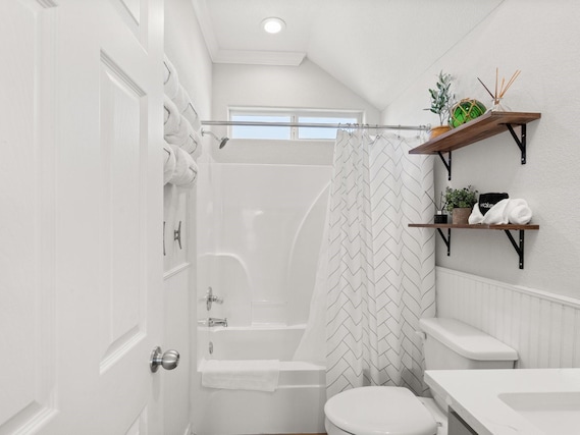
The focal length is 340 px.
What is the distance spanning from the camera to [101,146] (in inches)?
23.2

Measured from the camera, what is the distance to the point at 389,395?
5.17 feet

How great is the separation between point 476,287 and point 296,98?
2139mm

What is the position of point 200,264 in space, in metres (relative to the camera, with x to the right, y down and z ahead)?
(-0.56, 0.29, 2.11)

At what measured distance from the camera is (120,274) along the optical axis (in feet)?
2.18

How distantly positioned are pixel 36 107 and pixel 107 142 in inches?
7.3

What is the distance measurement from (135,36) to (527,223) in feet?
4.65

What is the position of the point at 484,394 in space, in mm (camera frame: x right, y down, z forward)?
(449, 410, 810)

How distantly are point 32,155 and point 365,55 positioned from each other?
2.45 m

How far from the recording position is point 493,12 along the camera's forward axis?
1564 millimetres

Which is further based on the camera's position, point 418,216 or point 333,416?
point 418,216

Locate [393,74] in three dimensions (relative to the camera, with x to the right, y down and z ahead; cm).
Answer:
(72, -100, 243)

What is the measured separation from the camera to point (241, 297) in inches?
109

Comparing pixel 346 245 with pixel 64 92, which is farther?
pixel 346 245

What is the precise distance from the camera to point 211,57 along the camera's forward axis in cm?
286

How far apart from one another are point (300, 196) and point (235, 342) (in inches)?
49.5

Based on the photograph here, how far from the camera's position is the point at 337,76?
9.86ft

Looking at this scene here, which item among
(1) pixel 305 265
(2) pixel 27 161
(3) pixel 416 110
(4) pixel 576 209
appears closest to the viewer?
(2) pixel 27 161

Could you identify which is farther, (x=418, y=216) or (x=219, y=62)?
(x=219, y=62)

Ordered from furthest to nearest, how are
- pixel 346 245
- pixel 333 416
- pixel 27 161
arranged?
pixel 346 245, pixel 333 416, pixel 27 161

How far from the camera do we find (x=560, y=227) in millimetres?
1217

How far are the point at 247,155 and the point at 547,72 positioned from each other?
2.15 m

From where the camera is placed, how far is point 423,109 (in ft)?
6.77
